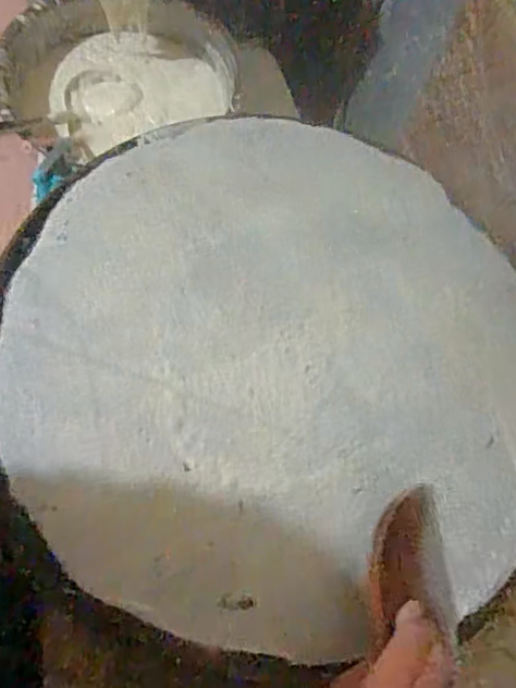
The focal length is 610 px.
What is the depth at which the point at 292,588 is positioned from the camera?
1.687 ft

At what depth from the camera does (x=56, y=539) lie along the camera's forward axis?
508 millimetres

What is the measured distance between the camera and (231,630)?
1.655 feet

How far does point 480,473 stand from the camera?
56.5 cm

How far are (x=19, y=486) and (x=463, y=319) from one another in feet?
1.441

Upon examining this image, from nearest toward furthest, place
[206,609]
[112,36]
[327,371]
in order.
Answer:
[206,609] → [327,371] → [112,36]

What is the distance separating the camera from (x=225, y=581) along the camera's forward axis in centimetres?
51.3

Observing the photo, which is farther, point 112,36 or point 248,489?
point 112,36

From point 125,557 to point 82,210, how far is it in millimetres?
329

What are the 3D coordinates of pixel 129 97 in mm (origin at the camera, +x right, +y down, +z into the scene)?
(-223, -423, 992)

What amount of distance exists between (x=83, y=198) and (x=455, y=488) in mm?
448

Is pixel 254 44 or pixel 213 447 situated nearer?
pixel 213 447

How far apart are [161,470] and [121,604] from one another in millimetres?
99

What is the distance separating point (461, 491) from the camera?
0.555 m

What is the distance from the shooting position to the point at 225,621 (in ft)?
1.661

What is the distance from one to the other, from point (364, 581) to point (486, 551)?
0.114 metres

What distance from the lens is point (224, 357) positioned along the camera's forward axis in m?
0.577

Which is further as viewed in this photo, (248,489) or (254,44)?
(254,44)

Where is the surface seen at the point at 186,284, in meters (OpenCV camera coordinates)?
(-0.071, -0.060, 0.601)

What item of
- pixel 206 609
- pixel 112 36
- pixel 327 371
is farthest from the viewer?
pixel 112 36

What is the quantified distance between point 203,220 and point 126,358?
166 mm

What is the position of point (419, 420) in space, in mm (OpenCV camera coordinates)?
(145, 66, 576)

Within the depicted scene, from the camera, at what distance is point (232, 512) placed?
20.72 inches
